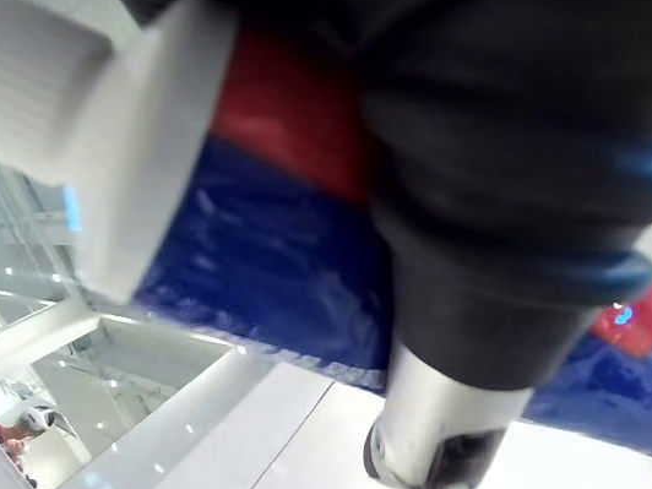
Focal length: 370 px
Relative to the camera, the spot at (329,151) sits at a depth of 2.5 inches.
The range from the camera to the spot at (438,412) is 2.9 inches.
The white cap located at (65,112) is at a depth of 2.4 inches.
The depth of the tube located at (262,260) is 2.7 inches.
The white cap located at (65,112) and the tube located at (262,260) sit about 1.5 inches from each other.
